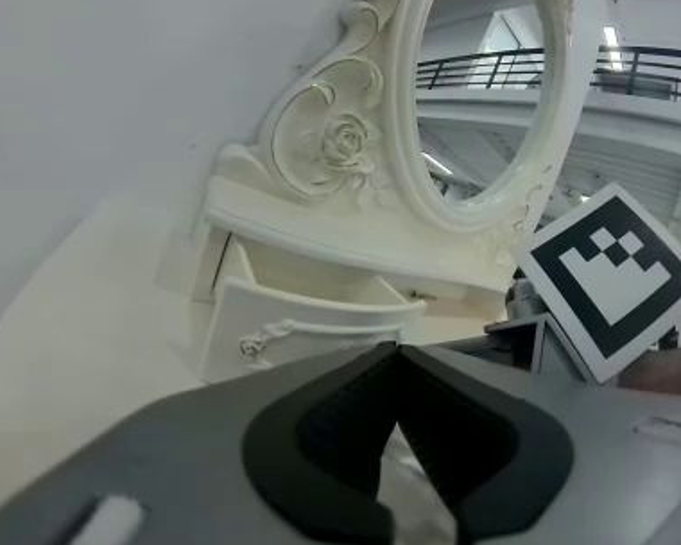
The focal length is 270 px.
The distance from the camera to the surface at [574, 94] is 0.496 m.
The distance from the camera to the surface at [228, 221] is 0.190 m.
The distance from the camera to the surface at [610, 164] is 2.295 m.
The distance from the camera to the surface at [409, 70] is 0.284 m.
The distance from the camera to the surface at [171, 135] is 0.266 m.
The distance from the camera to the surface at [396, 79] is 0.286 m.
